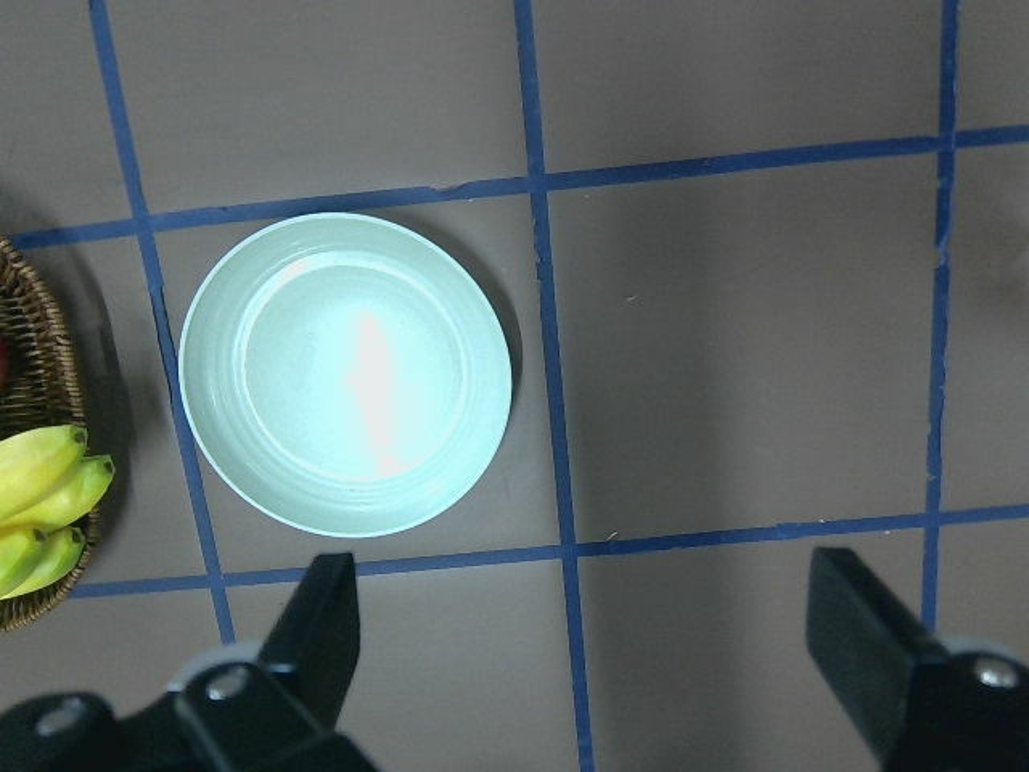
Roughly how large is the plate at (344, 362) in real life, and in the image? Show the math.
True size ≈ 19.6 cm
Edge pixels: (180, 375), (510, 375)
Size in pixels = 510 - 180 = 330 px
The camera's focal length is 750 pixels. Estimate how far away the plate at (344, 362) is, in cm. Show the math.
Depth = focal length · true size / size in pixels = 750 · 19.6 / 330 = 44.5 cm
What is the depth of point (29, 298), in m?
0.444
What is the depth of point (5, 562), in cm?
40.6
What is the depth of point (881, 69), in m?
0.427
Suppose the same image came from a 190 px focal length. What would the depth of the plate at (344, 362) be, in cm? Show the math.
Depth = focal length · true size / size in pixels = 190 · 19.6 / 330 = 11.3 cm
